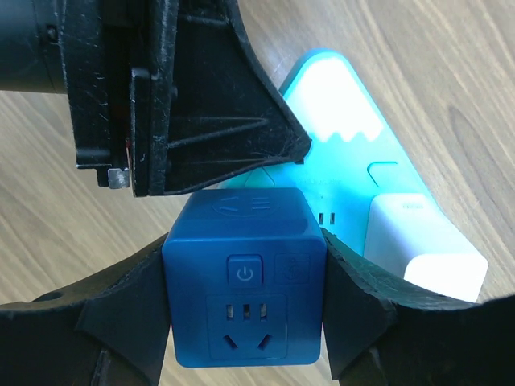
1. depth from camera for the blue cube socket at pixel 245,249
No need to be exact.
11 cm
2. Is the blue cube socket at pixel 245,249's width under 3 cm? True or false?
false
